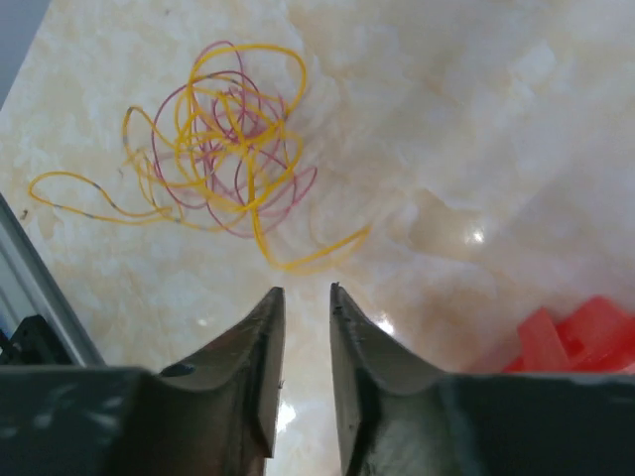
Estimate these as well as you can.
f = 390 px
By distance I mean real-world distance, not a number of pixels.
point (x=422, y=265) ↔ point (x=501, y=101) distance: 8.2 cm.
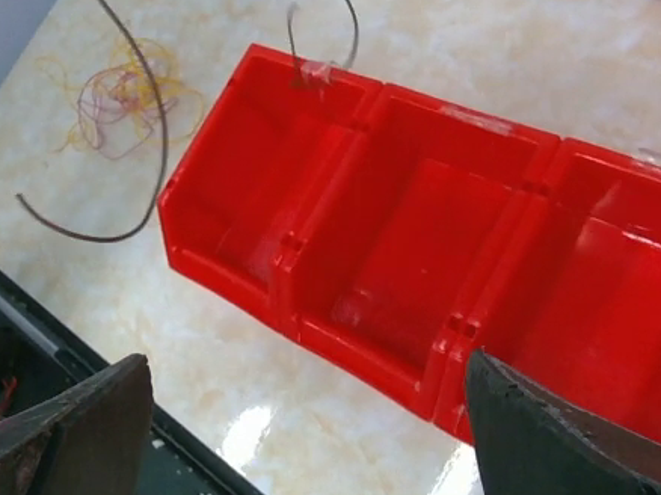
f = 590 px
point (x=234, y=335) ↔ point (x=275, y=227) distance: 9.3 cm.
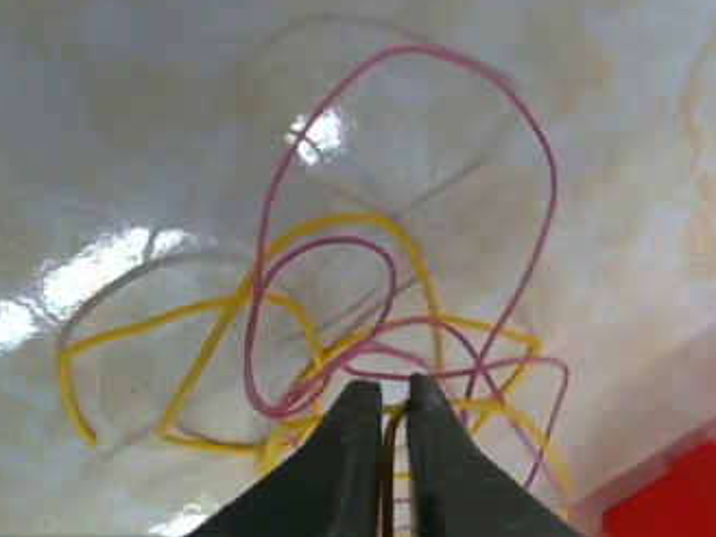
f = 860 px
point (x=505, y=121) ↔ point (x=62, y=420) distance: 10.8 cm.
